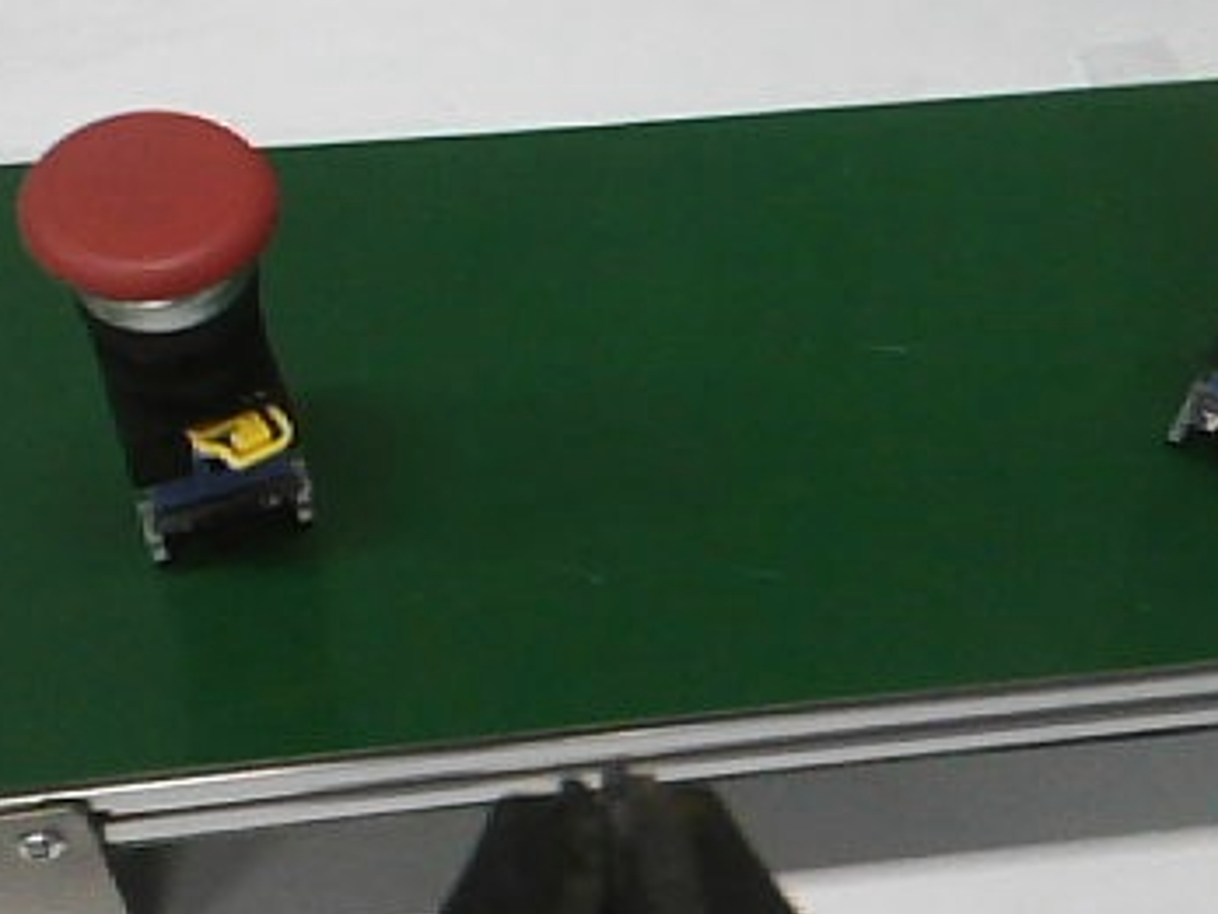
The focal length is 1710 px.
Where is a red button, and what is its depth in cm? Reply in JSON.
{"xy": [152, 204], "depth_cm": 25.6}
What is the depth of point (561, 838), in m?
0.108
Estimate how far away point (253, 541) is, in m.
0.314
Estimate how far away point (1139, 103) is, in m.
0.390
